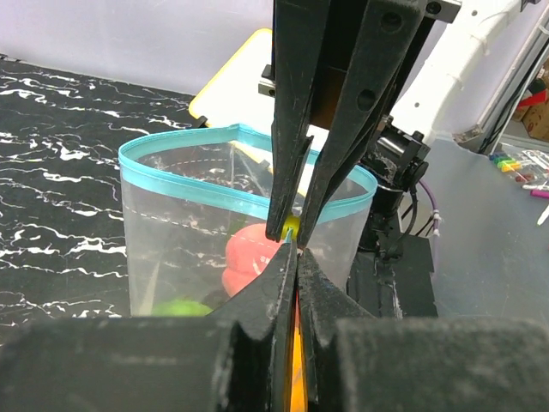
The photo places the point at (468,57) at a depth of 42.7 centimeters.
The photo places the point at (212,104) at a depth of 64.9 centimeters.
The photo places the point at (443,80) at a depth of 44.3 centimeters.
